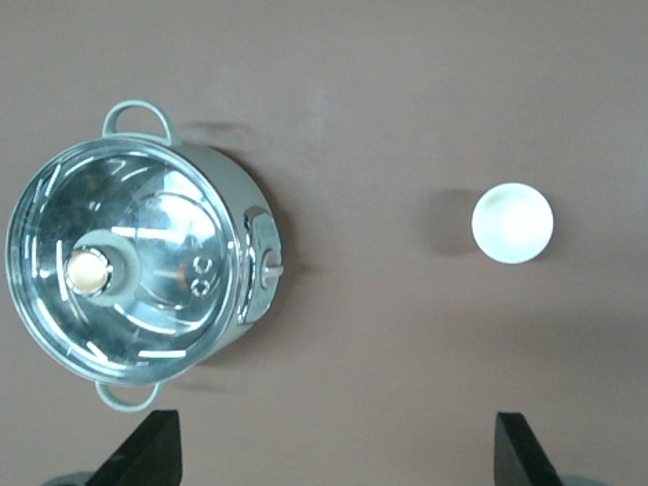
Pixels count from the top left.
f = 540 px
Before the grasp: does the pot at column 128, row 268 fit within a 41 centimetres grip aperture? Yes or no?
yes
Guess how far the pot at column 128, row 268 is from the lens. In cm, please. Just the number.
47.9
